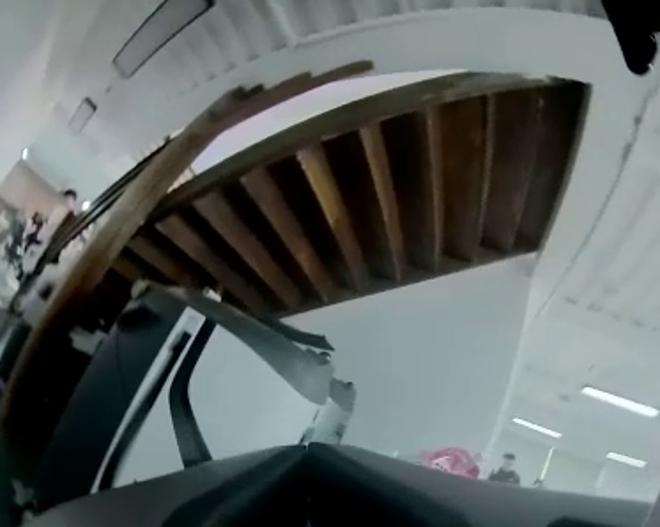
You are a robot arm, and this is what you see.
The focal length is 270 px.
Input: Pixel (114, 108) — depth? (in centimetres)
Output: 263.1 centimetres
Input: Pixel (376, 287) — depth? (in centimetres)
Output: 206.7 centimetres
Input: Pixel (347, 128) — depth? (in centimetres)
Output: 108.5 centimetres
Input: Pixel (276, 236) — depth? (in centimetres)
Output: 153.0 centimetres
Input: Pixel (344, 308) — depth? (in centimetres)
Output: 207.7 centimetres
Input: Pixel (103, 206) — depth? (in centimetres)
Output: 175.8 centimetres
